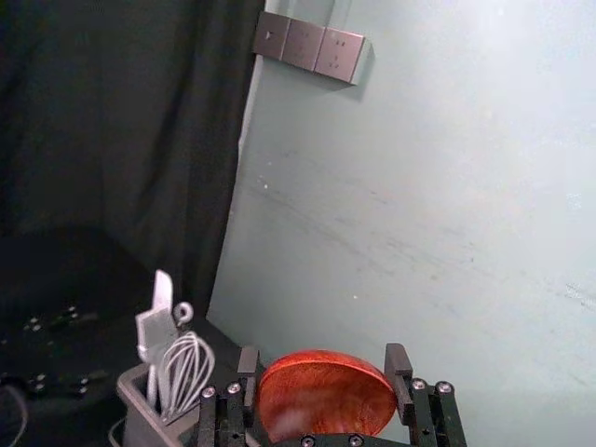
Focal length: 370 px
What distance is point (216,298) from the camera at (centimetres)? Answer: approximately 111.1 centimetres
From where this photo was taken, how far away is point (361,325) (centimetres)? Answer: approximately 85.1 centimetres
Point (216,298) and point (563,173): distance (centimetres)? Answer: approximately 90.8 centimetres
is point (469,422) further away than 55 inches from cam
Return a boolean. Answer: false
